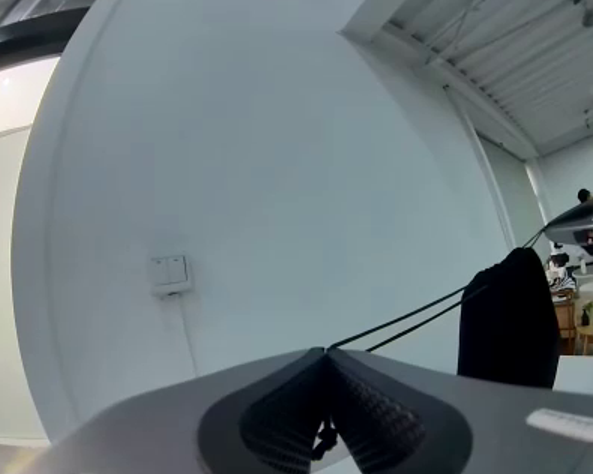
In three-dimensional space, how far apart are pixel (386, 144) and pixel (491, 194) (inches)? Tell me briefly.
Estimated: 45.6 inches.
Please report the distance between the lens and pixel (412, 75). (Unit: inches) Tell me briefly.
Estimated at 48.4 inches.
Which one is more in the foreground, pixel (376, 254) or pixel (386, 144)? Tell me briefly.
Pixel (376, 254) is in front.
